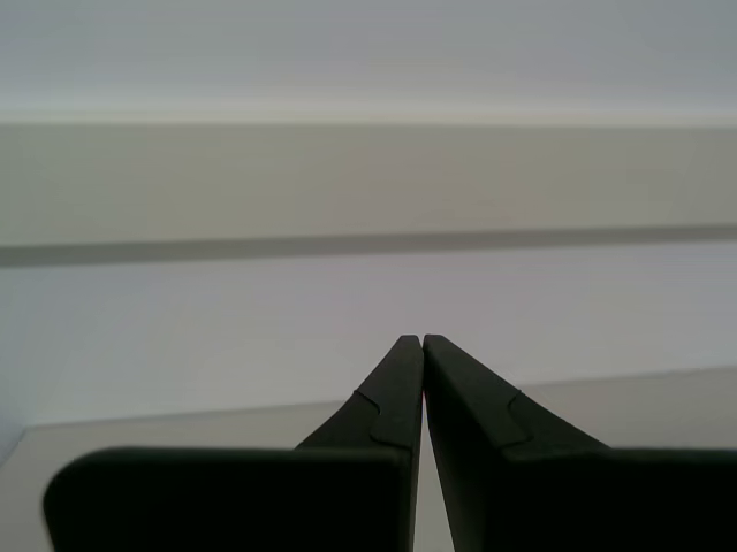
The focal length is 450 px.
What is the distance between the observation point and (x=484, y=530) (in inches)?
2.44

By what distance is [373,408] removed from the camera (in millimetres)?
66

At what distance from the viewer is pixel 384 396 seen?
71mm

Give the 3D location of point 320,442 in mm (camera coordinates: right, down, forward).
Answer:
(-6, 21, 58)

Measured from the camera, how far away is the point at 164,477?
0.110 ft

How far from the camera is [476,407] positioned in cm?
6.7

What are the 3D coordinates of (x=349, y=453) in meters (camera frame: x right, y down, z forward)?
(-0.002, 0.014, 0.034)

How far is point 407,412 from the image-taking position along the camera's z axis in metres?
0.07

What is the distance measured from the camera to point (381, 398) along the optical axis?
7.0 centimetres

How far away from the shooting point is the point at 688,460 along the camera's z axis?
3.3 cm

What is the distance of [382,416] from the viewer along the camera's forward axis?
0.06 meters
